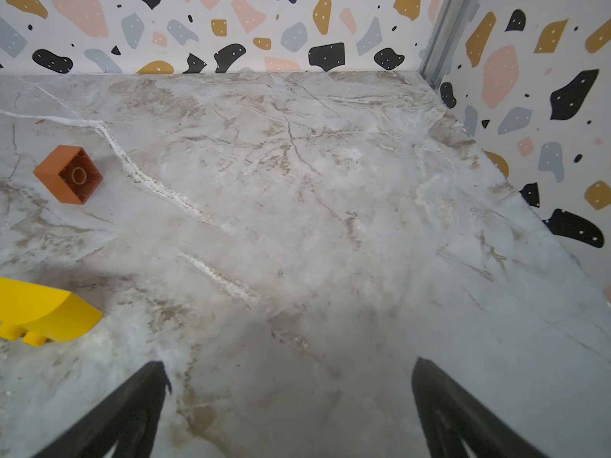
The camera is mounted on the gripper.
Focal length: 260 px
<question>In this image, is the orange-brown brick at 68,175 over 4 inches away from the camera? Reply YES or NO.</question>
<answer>YES</answer>
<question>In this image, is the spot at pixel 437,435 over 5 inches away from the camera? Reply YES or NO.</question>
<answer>NO</answer>
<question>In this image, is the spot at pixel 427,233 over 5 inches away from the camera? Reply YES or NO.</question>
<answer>YES</answer>
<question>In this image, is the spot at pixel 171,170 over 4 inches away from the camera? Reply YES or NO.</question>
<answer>YES</answer>
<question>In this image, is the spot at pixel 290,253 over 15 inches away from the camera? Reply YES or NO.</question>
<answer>NO</answer>
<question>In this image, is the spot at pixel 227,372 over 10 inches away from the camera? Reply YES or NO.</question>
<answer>NO</answer>
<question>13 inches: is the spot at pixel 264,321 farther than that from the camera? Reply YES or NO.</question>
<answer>NO</answer>
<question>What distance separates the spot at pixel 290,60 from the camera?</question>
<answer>approximately 15.5 inches</answer>
